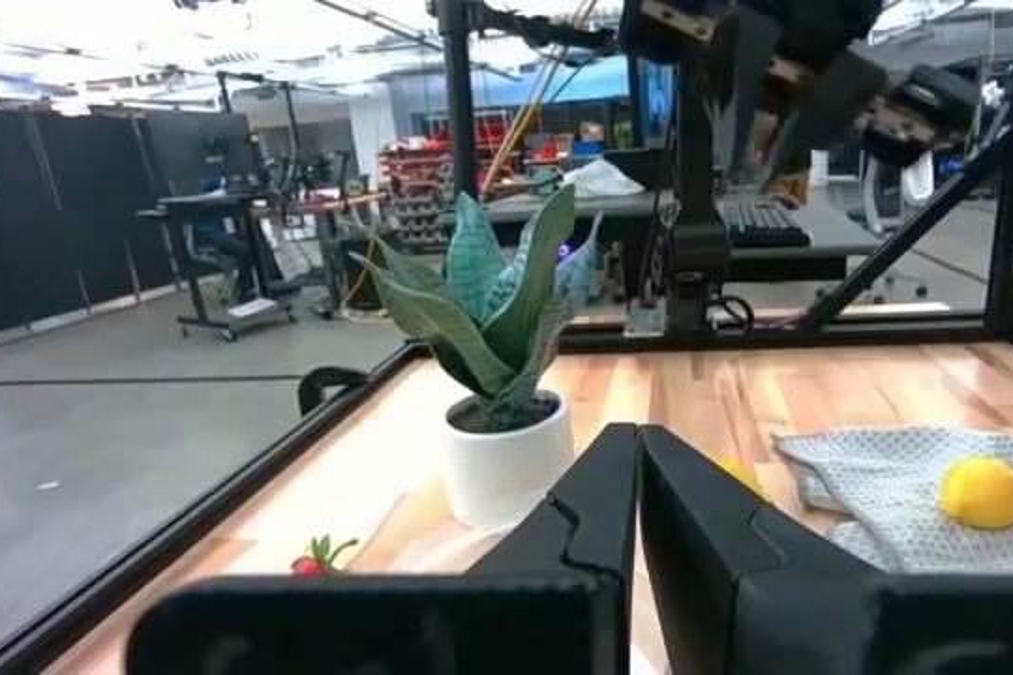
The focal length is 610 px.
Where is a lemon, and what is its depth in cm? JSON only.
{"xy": [983, 490], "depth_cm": 35.3}
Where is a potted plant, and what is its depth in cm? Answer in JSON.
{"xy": [488, 312], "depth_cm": 40.6}
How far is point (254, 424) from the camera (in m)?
2.508
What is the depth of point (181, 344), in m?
3.627
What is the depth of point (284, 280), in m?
3.990
